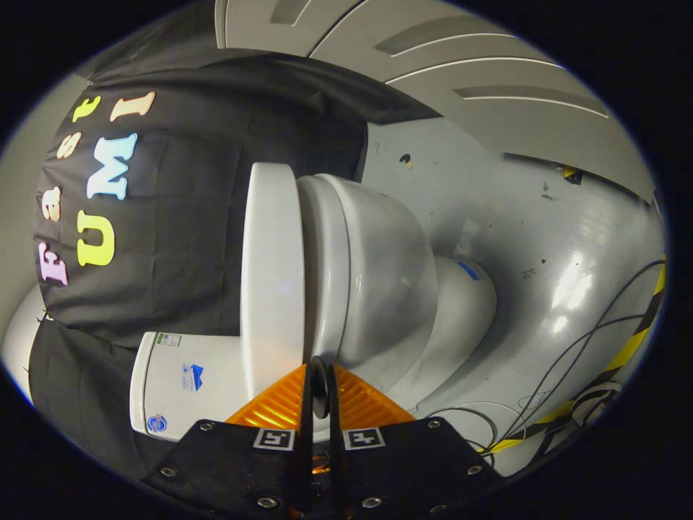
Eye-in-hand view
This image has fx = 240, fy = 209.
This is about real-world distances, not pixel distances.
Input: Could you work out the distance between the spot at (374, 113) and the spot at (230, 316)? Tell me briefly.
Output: I get 123.9cm.
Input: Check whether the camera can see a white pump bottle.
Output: No
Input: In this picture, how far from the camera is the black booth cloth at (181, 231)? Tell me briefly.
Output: Its depth is about 82.5cm.
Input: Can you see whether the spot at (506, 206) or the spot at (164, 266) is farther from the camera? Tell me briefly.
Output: The spot at (164, 266) is the farther one.
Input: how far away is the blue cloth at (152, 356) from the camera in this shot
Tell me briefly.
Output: I can't find the blue cloth in this picture.
